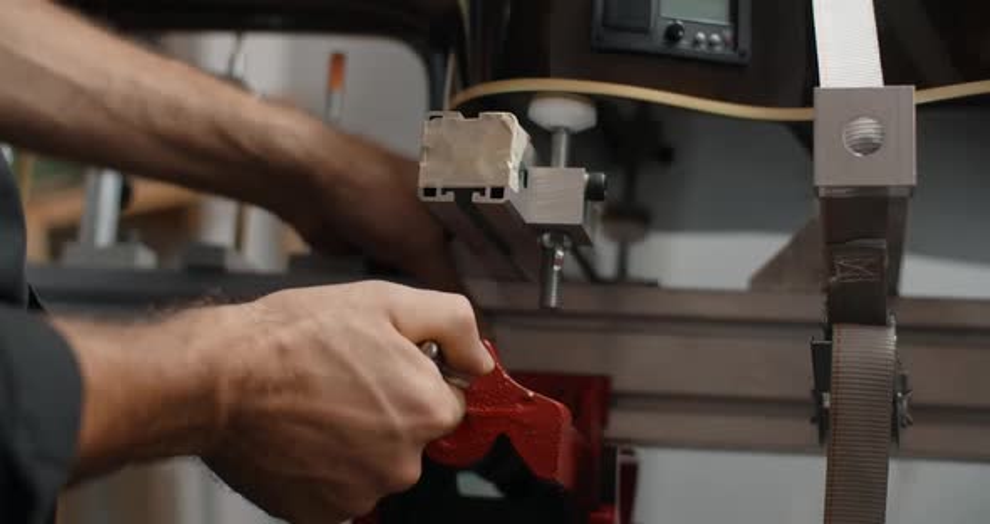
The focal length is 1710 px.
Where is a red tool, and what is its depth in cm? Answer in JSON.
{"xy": [521, 429], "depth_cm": 72.9}
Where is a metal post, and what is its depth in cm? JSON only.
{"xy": [101, 209], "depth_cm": 120.5}
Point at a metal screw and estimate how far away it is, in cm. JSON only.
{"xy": [552, 267], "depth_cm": 82.2}
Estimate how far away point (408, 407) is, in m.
0.72
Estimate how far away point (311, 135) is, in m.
0.98
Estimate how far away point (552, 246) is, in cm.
81.4
